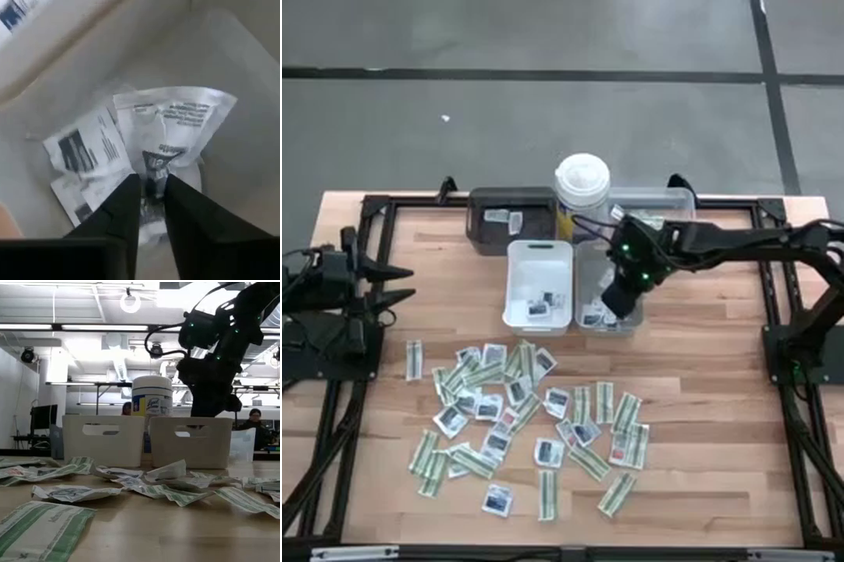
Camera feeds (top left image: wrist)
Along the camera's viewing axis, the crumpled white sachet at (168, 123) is 10.9 centimetres out.
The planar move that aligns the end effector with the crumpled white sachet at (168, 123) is 0.6 centimetres to the right and 2.4 centimetres up.
